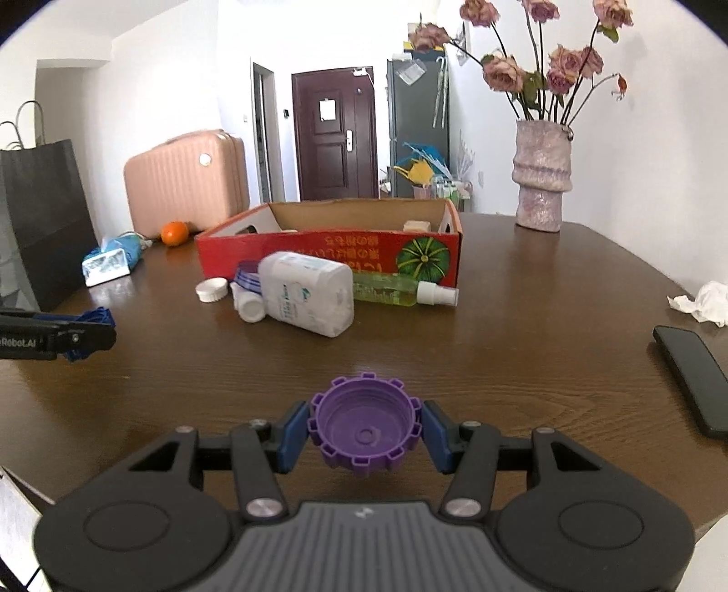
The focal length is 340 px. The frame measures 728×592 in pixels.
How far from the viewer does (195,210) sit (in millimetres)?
679

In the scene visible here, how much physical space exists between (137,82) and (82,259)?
3.159 meters

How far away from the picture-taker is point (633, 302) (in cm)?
34.7

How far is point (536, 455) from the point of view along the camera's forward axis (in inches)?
2.91

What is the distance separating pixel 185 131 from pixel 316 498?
328.9cm

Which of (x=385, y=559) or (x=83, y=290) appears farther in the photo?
(x=83, y=290)

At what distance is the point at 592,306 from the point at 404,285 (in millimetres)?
233

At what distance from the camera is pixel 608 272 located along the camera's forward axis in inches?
17.21

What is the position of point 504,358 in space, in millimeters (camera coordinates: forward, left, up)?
(268, -116, -24)

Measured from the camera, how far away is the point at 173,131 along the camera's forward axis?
7.663ft

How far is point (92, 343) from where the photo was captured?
0.557 feet

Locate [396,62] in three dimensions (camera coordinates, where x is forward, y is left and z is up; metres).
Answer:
(2.401, -0.288, 2.466)

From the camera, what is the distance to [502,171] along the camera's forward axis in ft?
4.765

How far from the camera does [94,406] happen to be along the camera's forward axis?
8.80 inches

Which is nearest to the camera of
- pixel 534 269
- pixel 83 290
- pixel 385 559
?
pixel 385 559

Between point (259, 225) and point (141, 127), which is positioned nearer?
point (259, 225)

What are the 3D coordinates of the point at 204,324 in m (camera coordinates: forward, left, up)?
(0.339, 0.176, 0.005)

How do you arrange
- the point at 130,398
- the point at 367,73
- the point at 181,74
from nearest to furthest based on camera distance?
the point at 130,398 → the point at 181,74 → the point at 367,73

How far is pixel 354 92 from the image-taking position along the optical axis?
3934 mm

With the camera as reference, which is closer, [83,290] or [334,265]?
[334,265]

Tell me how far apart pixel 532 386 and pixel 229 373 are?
24.4cm

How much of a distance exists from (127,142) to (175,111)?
67.4 cm

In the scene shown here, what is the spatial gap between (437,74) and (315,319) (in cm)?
323.0
